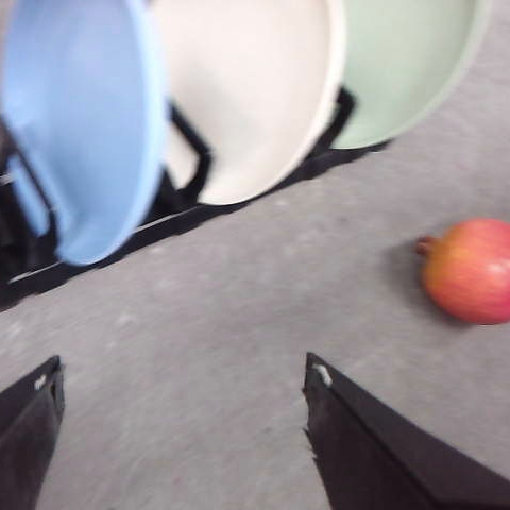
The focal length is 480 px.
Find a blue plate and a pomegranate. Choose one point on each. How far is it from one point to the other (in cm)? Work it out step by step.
Blue plate: at (82, 95), depth: about 35.2 cm
Pomegranate: at (466, 268), depth: about 35.6 cm
Gap in the image plane: about 30.8 cm
Depth gap = 35.6 - 35.2 = 0.4 cm
Distance = sqrt(gap in the image plane^2 + depth gap^2) = sqrt(30.8^2 + 0.4^2) = 30.8 cm
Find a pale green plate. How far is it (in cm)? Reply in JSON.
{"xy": [412, 48], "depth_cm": 41.9}
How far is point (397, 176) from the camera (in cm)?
48.2
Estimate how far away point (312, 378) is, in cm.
11.7
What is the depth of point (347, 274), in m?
0.41
